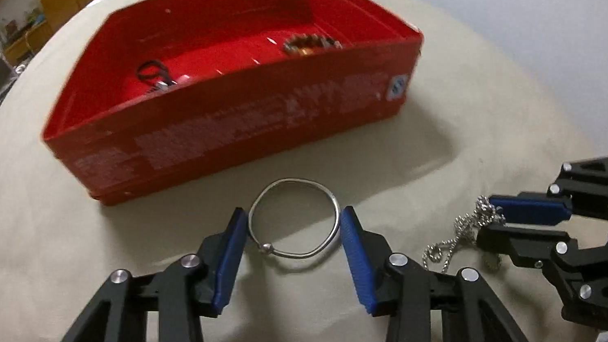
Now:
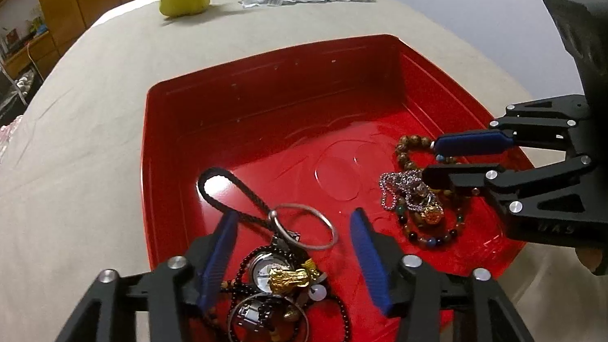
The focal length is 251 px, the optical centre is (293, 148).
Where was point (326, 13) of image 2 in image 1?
out of view
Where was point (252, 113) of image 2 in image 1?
[182, 32]
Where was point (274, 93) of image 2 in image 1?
[198, 16]
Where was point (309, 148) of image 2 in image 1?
[217, 48]
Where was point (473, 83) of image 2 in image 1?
[404, 17]
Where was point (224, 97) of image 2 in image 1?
[161, 19]
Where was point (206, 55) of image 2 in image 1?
hidden
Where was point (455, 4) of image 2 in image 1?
out of view
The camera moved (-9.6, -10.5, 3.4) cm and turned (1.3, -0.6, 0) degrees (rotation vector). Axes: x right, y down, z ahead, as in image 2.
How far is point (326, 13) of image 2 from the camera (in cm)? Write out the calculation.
In image 1: out of view, so can't triangulate
Depth by eye ≈ 46.5 cm
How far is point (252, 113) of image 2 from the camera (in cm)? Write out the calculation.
In image 1: (182, 32)
Lens distortion: too large to triangulate
Depth by eye ≈ 24.0 cm
